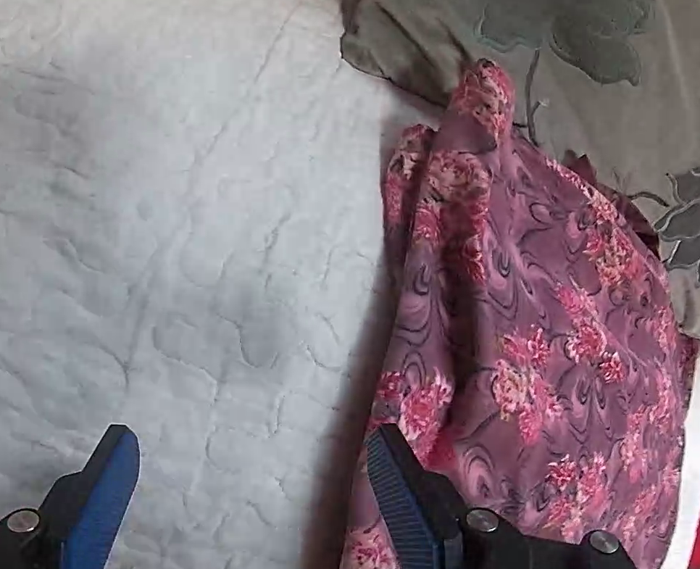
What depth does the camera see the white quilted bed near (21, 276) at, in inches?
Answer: 5.0 in
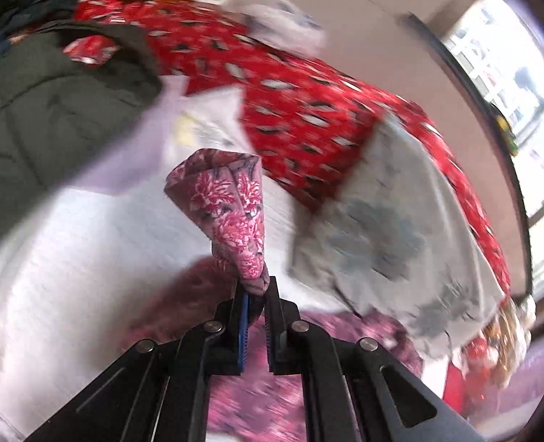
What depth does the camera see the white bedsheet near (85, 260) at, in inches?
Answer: 6.4 in
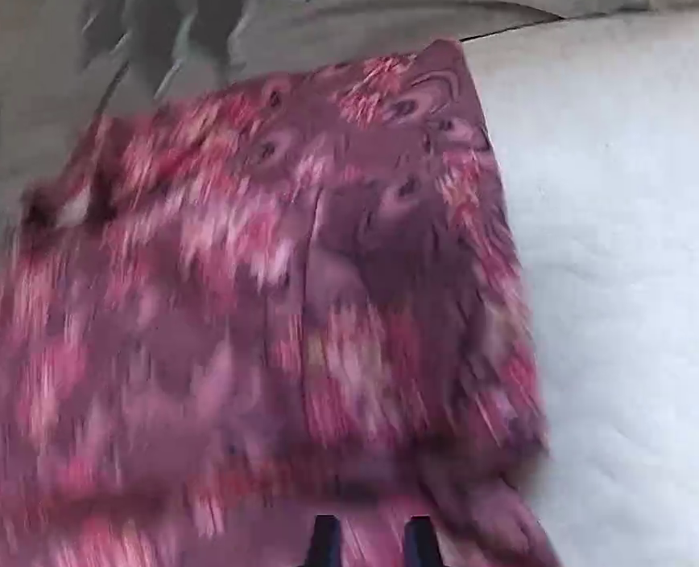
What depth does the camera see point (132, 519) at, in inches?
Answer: 6.8 in
